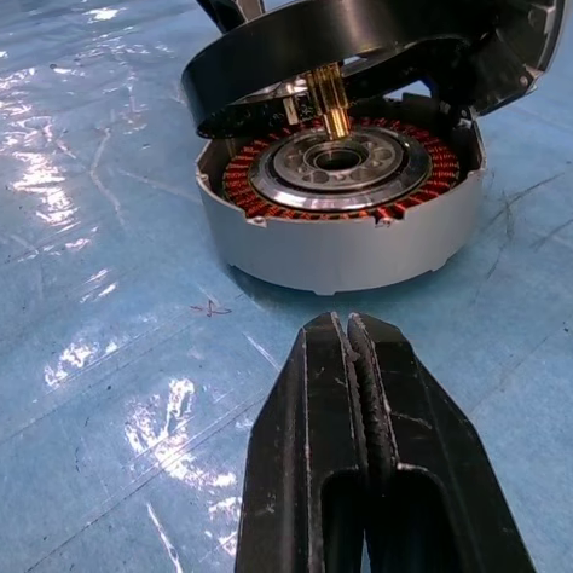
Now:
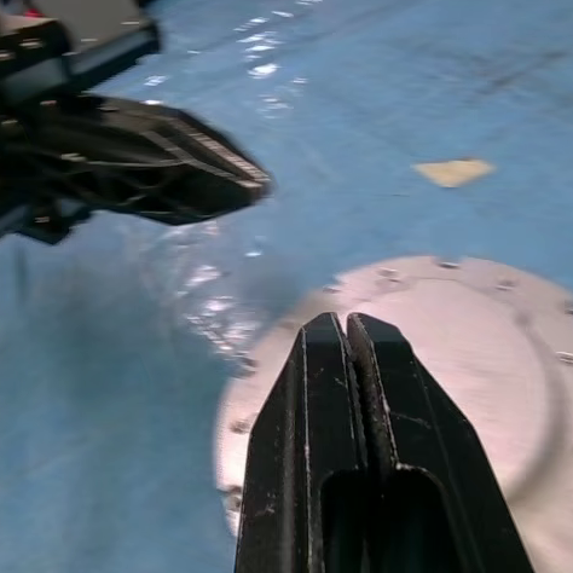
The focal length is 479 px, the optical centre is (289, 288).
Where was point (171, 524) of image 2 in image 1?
[131, 277]
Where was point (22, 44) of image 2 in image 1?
out of view
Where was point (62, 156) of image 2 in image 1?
out of view
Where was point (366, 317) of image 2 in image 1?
on the gripper
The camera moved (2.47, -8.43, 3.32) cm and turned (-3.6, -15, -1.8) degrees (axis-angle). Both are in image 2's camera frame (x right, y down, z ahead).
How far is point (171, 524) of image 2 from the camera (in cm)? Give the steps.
Match in image 1: (131, 277)
Lens distortion: small
Corrected for the turn = (131, 277) rotated by (3.6, 15, 1.8) degrees = (262, 245)
Disparity in y = 245 - 524 = -279 px
Pixels from centre = 245 - 288 = -43 px
Depth = (focal length * move down - pixels from centre * move ahead) / disparity = (479 * (-8.43) - (-43) * 3.32) / (-279) = (-4037.97 - (-142.76)) / (-279) = -3895.21 / (-279) = 14.0 cm
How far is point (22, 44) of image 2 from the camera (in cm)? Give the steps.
Match in image 1: out of view, so can't triangulate
Depth: about 12.5 cm
